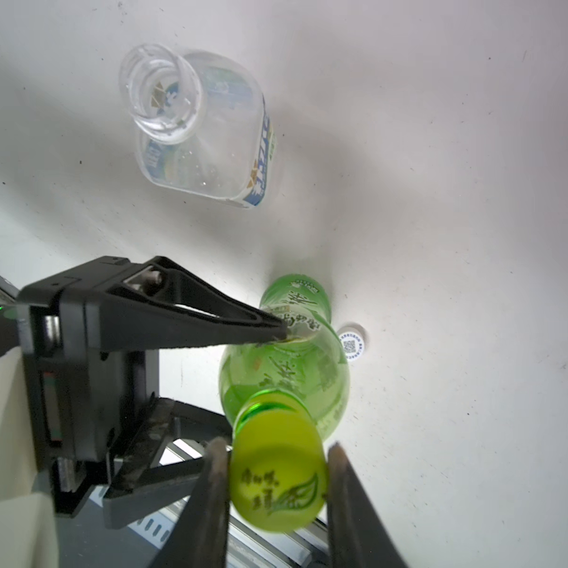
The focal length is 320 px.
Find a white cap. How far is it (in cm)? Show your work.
Location: (352, 338)
Edges: (347, 325), (359, 357)
Size in pixels = sqrt((359 - 347)^2 + (357 - 325)^2) = 34 px
Real size: about 3.2 cm
Distance = focal length * real size / size in pixels = 320 * 3.2 / 34 = 30.1 cm
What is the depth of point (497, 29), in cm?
27.1
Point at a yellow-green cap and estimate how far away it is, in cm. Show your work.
Location: (279, 470)
Edges: (230, 462), (325, 462)
Size in pixels = 325 - 230 = 95 px
Real size: about 2.7 cm
Distance = focal length * real size / size in pixels = 320 * 2.7 / 95 = 9.1 cm
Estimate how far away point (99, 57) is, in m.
0.307
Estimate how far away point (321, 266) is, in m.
0.314
